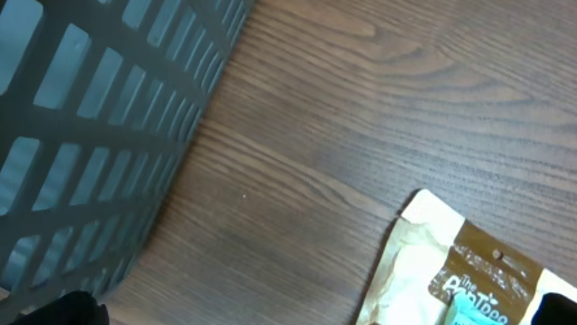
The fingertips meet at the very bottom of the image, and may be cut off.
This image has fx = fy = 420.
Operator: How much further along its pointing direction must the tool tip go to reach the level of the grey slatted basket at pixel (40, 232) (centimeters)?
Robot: 6.6 cm
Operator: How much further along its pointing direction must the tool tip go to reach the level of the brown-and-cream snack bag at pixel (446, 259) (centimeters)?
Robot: 17.8 cm
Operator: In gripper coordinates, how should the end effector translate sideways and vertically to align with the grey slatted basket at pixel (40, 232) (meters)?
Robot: 0.103 m left, then 0.022 m down
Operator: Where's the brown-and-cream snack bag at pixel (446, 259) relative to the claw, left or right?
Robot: right
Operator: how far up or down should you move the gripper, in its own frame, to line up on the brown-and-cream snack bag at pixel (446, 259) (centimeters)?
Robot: 12.3 cm down
